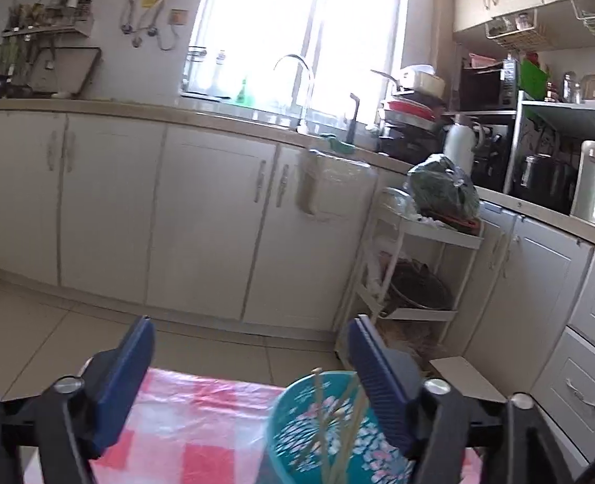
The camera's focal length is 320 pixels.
### what is distance between pixel (177, 63) and pixel (355, 162)
Give it in millimetres. Write numbers in words.
One thousand forty millimetres

### Checking: how far is pixel (355, 162) from my camera right now, in millimetres? Write numbers in words.
Nine hundred thirty-seven millimetres

### Tell me how far into the scene pixel (318, 325) sits, measured from the camera. Give it in millimetres. Write numbers in words.
One thousand two hundred seventy millimetres

### the depth at pixel (490, 221), in millimetres? Write numbers in words.
Nine hundred ninety-seven millimetres

### what is distance of pixel (177, 63) to the camera
Give it in millimetres. Write numbers in words.
One thousand three hundred twenty-one millimetres

### Please identify which of pixel (501, 118) and pixel (28, 236) is nearest the camera.
Pixel (28, 236)

